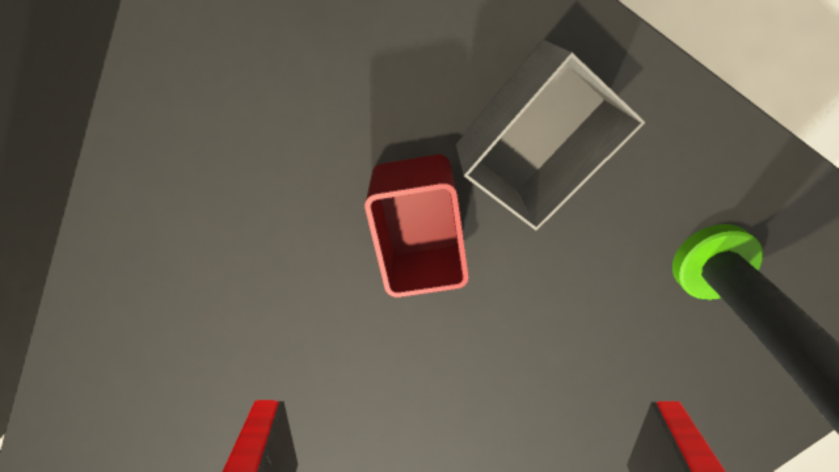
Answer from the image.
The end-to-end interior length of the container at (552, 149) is 12.0 centimeters.
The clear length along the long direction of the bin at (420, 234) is 10.2 centimeters.
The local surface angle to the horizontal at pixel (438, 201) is 0°.
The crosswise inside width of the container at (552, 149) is 8.1 centimeters.
